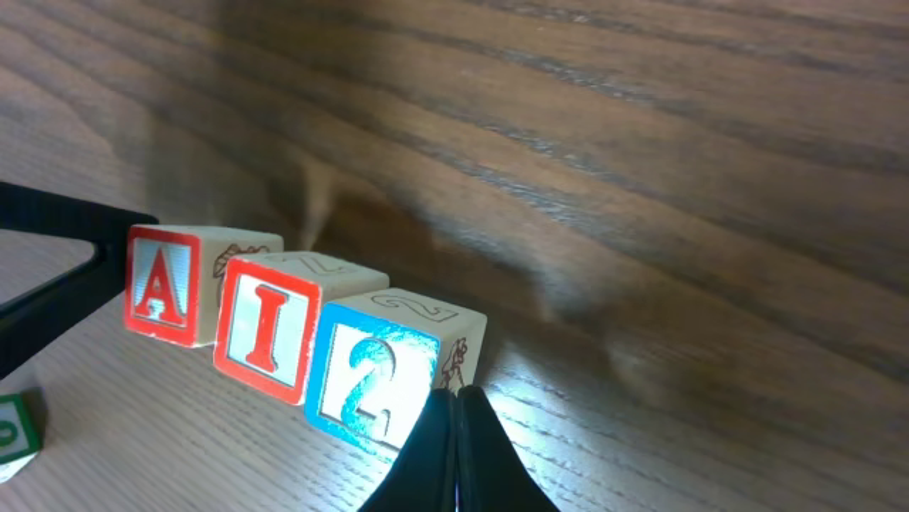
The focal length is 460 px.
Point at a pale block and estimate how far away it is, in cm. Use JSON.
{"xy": [399, 340], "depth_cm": 9.3}
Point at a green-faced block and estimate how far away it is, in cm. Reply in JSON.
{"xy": [26, 445], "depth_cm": 19.7}
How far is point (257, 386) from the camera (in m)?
0.109
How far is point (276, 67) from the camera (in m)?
0.143
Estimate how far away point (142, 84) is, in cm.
16.7
